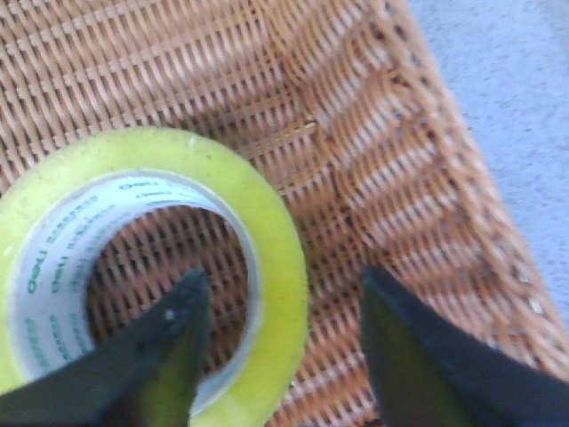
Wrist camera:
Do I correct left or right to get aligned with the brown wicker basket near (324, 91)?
I'm going with right.
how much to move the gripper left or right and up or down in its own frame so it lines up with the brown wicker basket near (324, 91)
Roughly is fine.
The gripper should go 2 cm right and 5 cm up.
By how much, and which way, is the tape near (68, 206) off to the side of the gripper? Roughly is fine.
Looks like 7 cm left.
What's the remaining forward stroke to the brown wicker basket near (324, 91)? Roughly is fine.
11 cm forward.
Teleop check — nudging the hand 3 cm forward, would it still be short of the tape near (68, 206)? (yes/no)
Yes
